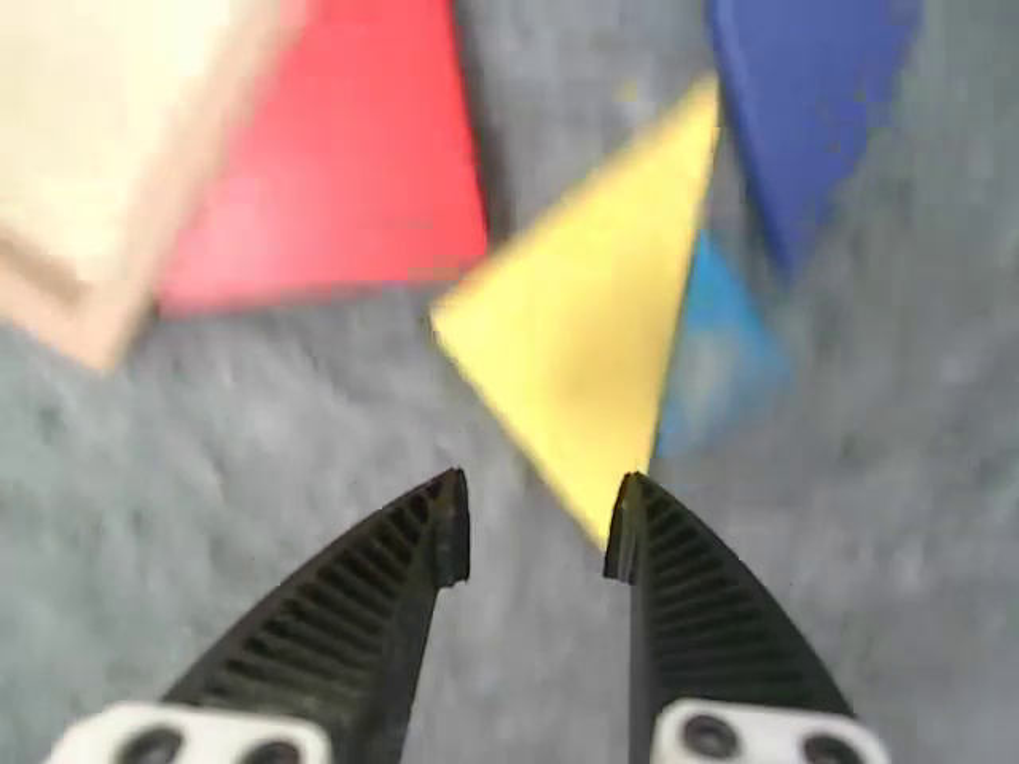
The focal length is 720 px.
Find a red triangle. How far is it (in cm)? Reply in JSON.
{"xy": [347, 183], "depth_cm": 13.9}
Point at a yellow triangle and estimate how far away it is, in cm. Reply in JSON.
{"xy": [558, 330], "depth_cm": 14.6}
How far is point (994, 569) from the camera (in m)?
0.176
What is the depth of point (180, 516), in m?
0.168
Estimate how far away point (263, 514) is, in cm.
16.8
